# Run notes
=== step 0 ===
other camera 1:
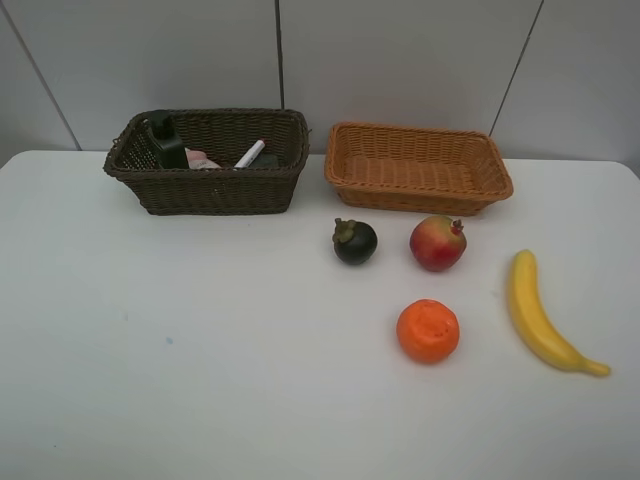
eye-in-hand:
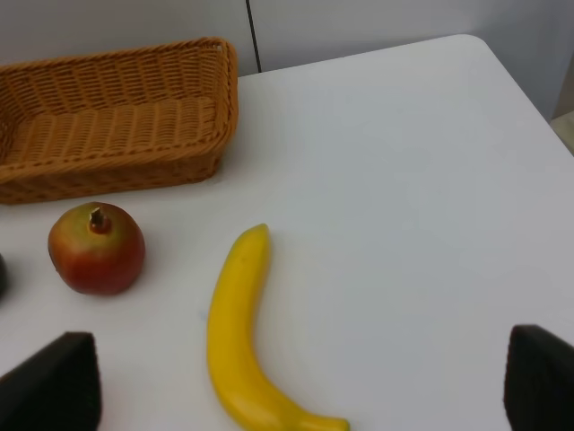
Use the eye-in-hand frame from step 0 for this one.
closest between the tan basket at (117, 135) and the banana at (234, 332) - The banana.
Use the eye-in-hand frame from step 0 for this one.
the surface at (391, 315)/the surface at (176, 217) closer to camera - The surface at (391, 315).
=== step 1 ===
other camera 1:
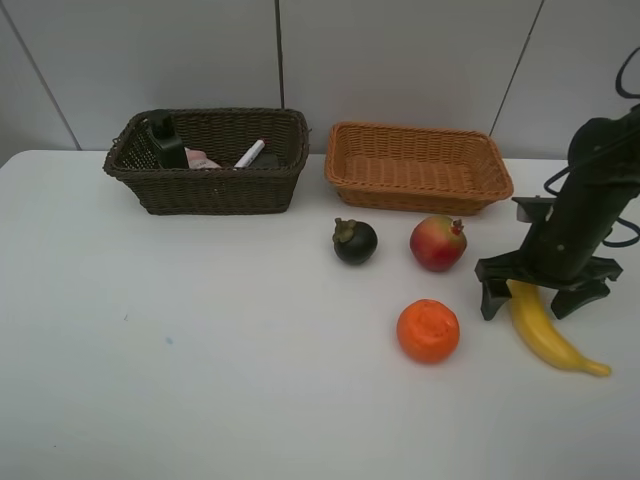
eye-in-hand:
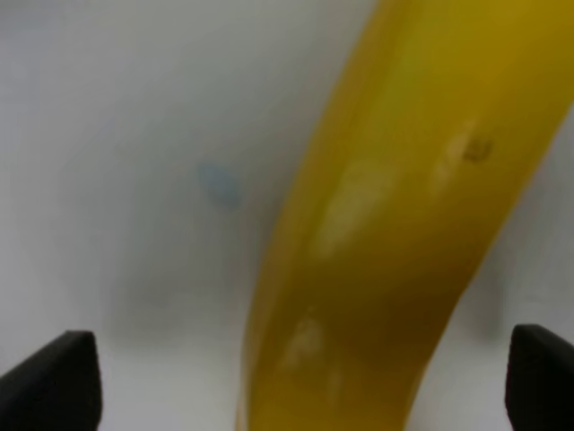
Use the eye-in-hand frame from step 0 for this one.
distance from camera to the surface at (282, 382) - 38.8 centimeters.
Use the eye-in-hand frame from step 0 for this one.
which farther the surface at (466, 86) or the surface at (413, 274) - The surface at (466, 86).
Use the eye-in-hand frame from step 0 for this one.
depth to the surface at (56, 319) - 44.8 centimeters.
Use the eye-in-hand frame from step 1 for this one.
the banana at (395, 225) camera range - 10.2 centimeters.
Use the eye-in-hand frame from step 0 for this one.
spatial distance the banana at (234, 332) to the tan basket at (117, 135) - 31.3 centimeters.
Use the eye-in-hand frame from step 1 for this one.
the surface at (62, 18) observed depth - 10.4 centimeters.
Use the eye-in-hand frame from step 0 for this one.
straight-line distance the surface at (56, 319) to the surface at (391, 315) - 27.2 centimeters.
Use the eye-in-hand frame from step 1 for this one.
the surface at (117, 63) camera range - 10.7 centimeters.
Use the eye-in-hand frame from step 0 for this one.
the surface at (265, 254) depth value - 44.8 centimeters.
